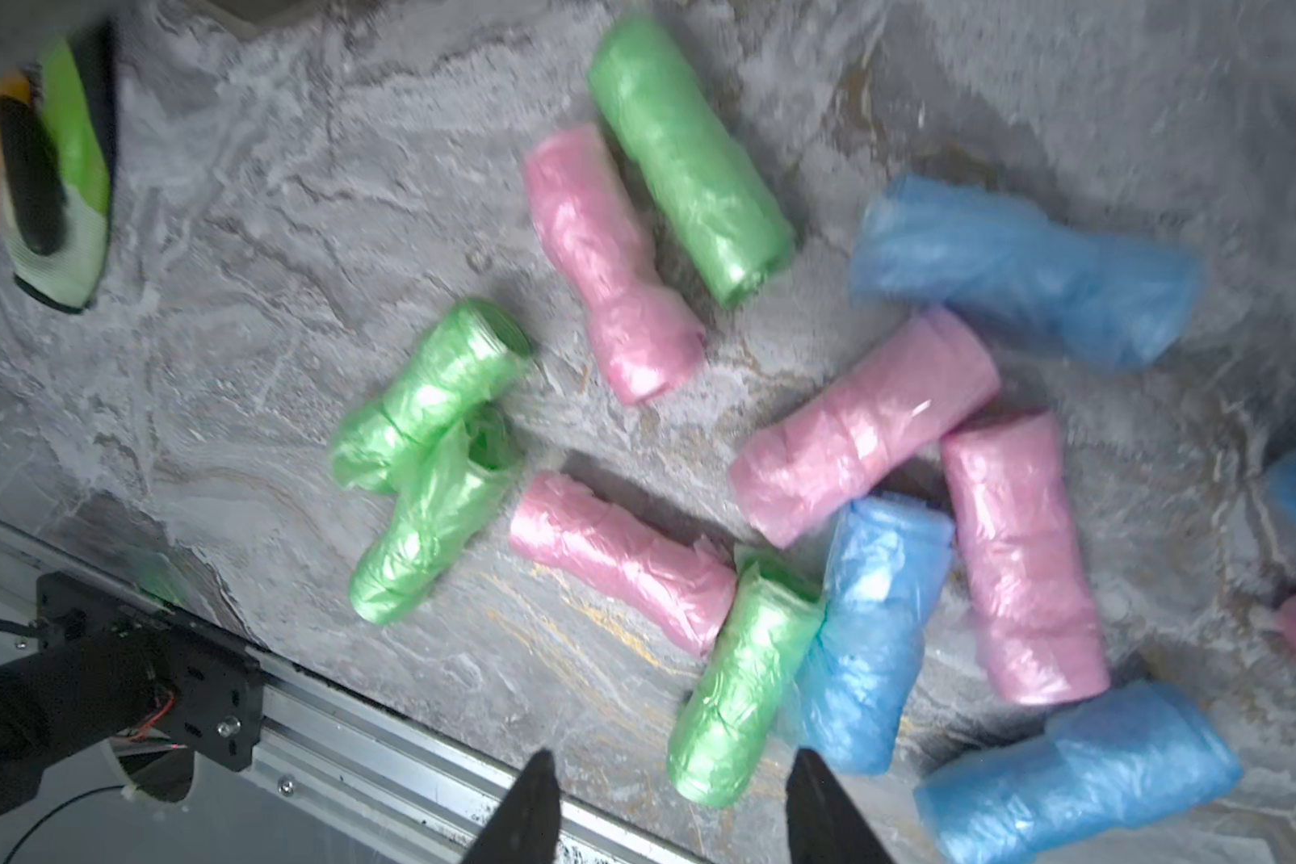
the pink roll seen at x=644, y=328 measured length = 10.5 centimetres
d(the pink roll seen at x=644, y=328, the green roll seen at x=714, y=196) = 5.2 centimetres
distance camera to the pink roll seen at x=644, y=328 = 21.2 centimetres
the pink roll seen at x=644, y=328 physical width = 3.7 centimetres
